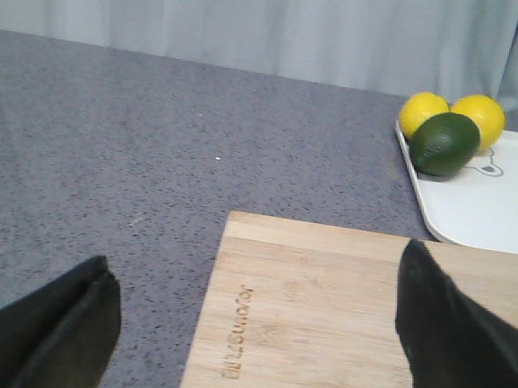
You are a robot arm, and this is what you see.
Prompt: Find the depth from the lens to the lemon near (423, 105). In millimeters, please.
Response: About 538 mm.

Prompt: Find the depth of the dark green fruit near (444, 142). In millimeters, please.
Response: About 465 mm.

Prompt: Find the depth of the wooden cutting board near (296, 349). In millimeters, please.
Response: About 275 mm.

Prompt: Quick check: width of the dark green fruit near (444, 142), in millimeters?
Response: 77 mm or so.

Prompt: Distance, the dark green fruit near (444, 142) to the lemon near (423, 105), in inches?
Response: 3.6 in

